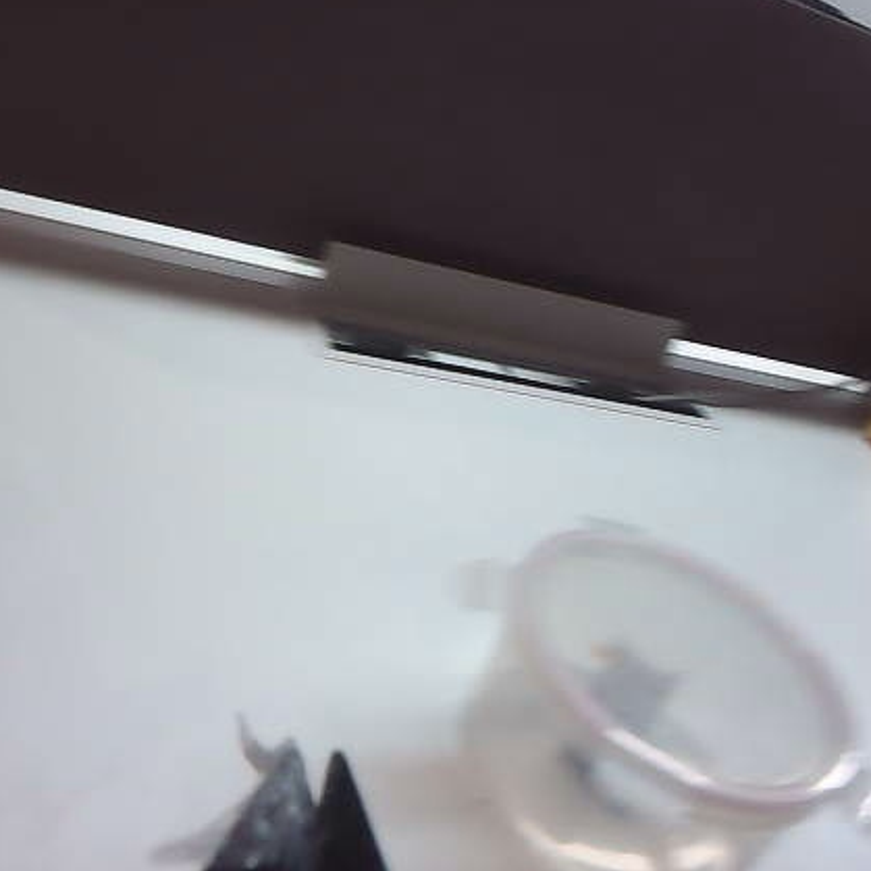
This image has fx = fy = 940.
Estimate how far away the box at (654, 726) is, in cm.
45.0
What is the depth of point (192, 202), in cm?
75.8
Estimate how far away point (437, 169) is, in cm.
78.0
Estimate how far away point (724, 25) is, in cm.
75.6
